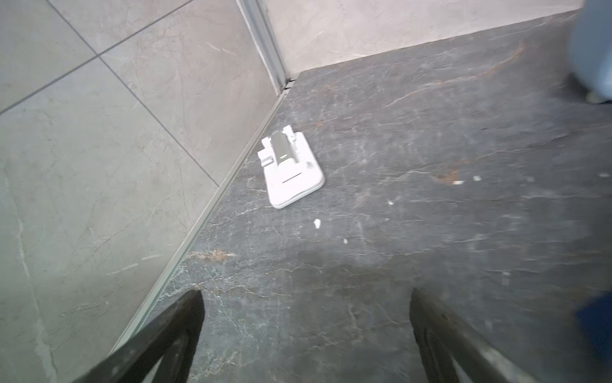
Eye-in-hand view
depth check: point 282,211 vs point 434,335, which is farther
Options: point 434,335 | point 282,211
point 282,211
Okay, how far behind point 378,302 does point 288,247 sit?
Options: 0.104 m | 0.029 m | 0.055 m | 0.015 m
0.055 m
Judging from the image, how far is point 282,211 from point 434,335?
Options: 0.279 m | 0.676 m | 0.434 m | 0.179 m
0.179 m
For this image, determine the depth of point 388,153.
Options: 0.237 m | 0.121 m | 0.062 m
0.237 m
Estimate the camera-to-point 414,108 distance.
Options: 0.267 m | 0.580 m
0.267 m
